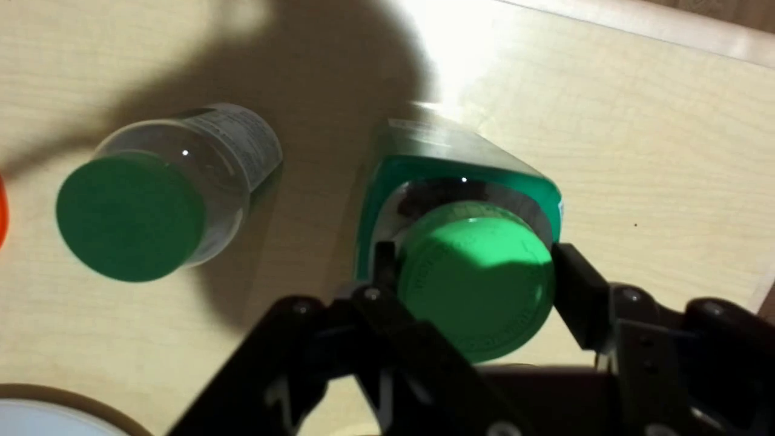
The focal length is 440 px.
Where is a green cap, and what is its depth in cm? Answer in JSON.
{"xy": [130, 203], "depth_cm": 19.1}
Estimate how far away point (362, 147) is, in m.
0.35
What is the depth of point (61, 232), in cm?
19.2
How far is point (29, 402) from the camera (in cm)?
38.5
